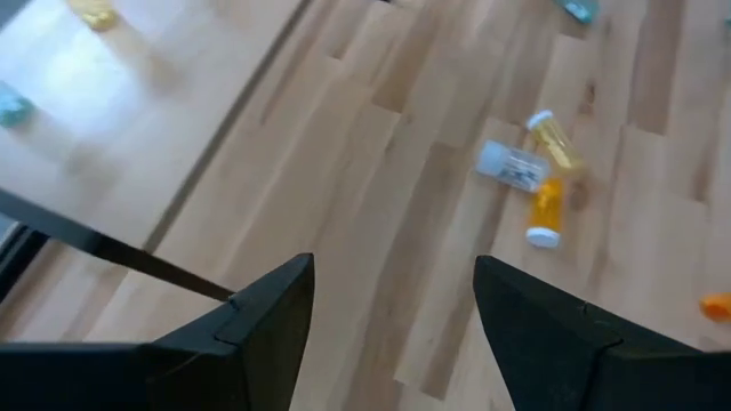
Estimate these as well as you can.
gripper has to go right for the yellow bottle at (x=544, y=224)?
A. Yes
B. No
A
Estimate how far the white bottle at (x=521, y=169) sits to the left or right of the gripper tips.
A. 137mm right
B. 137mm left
A
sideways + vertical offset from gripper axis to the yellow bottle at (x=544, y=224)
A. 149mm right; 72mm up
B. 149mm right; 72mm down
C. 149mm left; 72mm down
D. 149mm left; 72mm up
B
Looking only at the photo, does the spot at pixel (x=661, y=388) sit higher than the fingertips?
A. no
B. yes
A
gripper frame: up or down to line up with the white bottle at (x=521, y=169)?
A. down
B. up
A
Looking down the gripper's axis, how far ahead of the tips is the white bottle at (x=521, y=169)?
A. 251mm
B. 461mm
A
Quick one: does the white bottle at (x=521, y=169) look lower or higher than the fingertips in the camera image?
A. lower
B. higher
B
